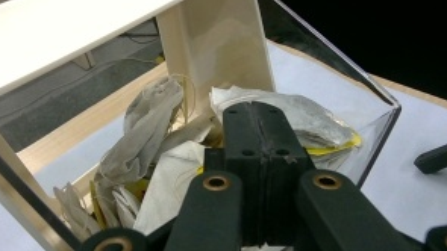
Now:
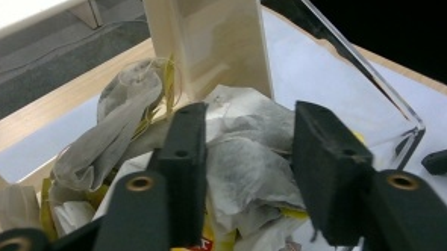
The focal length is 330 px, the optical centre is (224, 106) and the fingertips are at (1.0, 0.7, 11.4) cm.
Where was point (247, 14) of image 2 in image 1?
[249, 34]
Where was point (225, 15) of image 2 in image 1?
[227, 37]
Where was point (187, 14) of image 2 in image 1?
[196, 39]
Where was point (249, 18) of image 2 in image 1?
[251, 37]
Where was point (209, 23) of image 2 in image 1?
[214, 45]
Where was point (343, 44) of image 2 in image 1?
[329, 47]
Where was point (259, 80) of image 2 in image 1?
[264, 85]
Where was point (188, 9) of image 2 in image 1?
[198, 35]
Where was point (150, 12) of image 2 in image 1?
[166, 40]
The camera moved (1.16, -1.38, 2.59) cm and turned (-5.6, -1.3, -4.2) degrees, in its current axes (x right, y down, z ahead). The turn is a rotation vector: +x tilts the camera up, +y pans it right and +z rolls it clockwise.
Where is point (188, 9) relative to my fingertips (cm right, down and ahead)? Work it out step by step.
Same point in image 1: (198, 35)
Lens distortion: small
Without the rotation = (198, 35) rotated by (5.6, 1.3, 4.2) degrees = (212, -1)
Shift in x = 212 - 188 = 24 px
Pixels from centre = 212 - 224 = -12 px
Depth = (focal length · move right - pixels from centre · move ahead) / shift = (330 · 1.16 - (-12) · 2.59) / 24 = (382.8 - (-31.08)) / 24 = 413.88 / 24 = 17.2 cm
Right of the camera = (x - centre x) · depth / focal length = (188 - 224) · 17.2 / 330 = -1.9 cm
Down from the camera = (y - centre y) · depth / focal length = (9 - 106) · 17.2 / 330 = -5.1 cm
From the fingertips = (right, down, depth) - fingertips = (-1.9, -5.1, 17.2) - (1.0, 0.7, 11.4) = (-2.9, -5.8, 5.8) cm
Between the fingers? no
